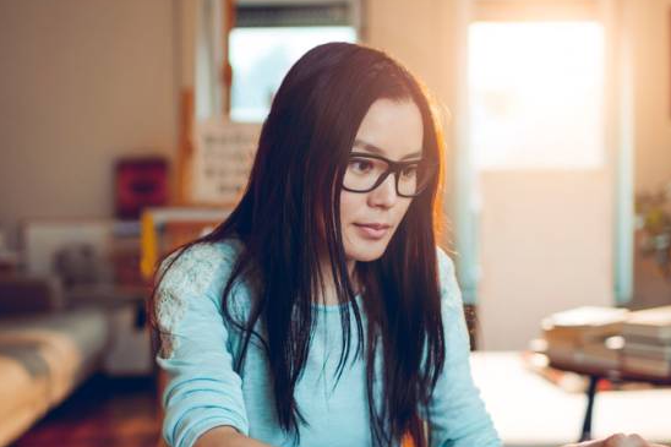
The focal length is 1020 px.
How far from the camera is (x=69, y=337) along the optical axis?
445 centimetres

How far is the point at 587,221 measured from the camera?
135 inches

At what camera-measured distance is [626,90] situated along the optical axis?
18.3ft

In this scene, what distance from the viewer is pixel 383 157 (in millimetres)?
1256

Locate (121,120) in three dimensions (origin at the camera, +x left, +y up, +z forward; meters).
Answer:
(1.20, 0.57, 5.73)

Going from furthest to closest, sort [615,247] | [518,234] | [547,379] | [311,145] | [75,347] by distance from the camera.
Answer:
[615,247], [75,347], [518,234], [547,379], [311,145]

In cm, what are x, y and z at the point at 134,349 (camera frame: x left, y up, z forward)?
(106, -66, 531)

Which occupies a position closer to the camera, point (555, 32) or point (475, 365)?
point (475, 365)

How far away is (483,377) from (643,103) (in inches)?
126

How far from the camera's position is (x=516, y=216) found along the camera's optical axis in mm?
3401

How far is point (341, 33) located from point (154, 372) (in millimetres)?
2236

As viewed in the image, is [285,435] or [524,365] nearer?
[285,435]

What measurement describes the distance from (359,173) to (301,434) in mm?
354

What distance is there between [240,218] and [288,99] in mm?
177

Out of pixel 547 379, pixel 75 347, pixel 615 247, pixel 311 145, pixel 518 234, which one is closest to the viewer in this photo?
pixel 311 145

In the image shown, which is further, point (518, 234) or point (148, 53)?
point (148, 53)

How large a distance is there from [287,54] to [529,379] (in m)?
3.49

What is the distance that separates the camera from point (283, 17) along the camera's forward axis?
584cm

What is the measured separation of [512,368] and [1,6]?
13.2 feet

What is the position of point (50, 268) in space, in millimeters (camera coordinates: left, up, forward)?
(1598, -254, 5683)

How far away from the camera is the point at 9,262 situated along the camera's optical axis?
528 centimetres

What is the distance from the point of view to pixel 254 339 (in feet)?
4.30

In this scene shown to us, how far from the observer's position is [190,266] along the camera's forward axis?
1263 millimetres
